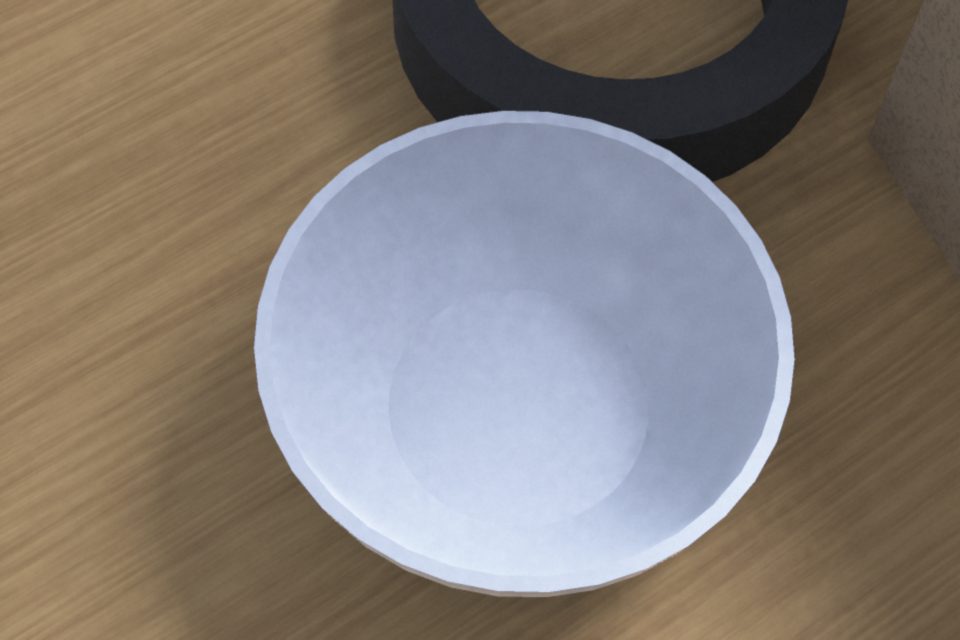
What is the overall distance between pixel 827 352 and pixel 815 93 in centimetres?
6.9

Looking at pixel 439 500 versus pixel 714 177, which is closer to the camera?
pixel 439 500

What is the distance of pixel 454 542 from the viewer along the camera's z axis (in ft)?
1.053

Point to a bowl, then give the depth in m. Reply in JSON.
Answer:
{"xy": [524, 353], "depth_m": 0.349}

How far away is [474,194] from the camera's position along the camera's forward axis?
1.144 feet

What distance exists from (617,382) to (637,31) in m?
0.099

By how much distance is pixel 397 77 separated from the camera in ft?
1.271

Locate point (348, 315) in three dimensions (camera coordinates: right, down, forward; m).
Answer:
(-0.028, -0.001, 0.341)

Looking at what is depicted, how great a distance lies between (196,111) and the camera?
382mm

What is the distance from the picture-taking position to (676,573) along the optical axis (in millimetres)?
330

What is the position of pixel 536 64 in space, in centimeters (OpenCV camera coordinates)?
(1.3, -5.8, 36.0)

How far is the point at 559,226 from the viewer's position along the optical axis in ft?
1.155

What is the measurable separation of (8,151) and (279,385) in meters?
0.110

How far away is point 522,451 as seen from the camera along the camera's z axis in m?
0.338

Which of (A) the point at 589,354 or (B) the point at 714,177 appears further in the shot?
(B) the point at 714,177

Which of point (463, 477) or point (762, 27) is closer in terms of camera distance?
point (463, 477)

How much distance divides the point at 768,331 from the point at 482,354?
0.064 metres

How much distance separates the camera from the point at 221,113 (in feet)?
1.253
